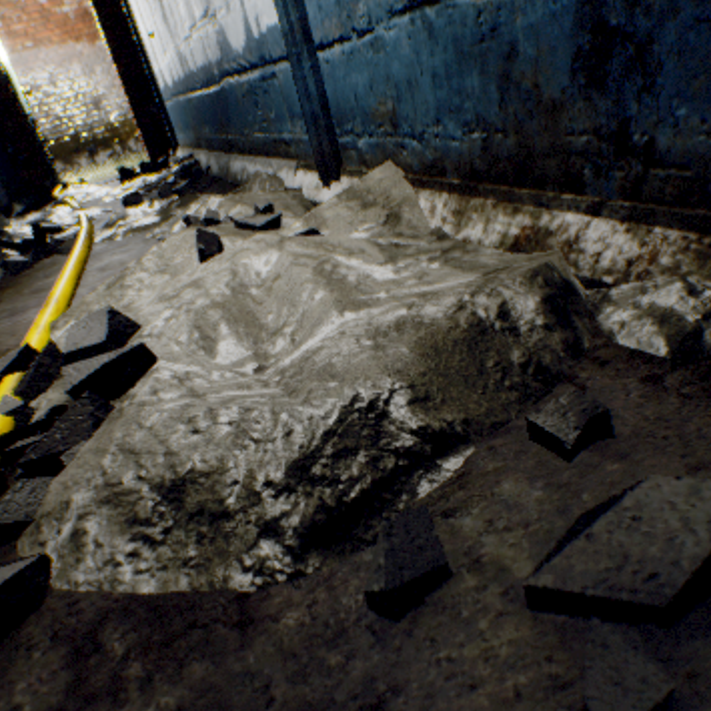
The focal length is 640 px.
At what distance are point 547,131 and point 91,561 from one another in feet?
4.25

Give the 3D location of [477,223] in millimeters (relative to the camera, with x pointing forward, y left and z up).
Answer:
(1814, -338, 356)

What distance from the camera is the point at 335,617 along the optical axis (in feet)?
2.39

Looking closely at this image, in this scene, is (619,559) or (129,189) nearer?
(619,559)

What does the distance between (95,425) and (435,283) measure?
802mm

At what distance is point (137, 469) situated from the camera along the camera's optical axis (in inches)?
40.0

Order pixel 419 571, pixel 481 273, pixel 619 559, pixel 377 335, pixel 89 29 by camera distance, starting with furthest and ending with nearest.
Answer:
pixel 89 29 → pixel 481 273 → pixel 377 335 → pixel 419 571 → pixel 619 559

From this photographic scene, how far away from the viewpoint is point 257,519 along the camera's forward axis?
867mm

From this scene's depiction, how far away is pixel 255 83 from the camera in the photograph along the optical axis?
11.7ft

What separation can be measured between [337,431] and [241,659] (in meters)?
0.36

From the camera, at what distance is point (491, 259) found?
5.33ft

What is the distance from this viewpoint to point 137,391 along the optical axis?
1281 mm

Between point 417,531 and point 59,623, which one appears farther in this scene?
point 59,623

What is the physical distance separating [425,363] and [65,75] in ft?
40.5

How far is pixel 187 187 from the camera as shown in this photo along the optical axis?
3972 millimetres

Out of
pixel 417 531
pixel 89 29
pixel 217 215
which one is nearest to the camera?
pixel 417 531

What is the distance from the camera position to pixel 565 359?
1134 mm

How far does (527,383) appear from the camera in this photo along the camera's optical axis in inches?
42.0

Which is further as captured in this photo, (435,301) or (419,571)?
(435,301)

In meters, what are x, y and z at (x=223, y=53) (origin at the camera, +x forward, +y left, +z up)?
(3.98, 0.78, 1.77)

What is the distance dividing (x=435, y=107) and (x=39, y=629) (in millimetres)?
1672

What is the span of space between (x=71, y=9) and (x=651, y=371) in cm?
1258

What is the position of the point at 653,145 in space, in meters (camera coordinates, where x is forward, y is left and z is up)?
(1.24, -0.56, 0.39)
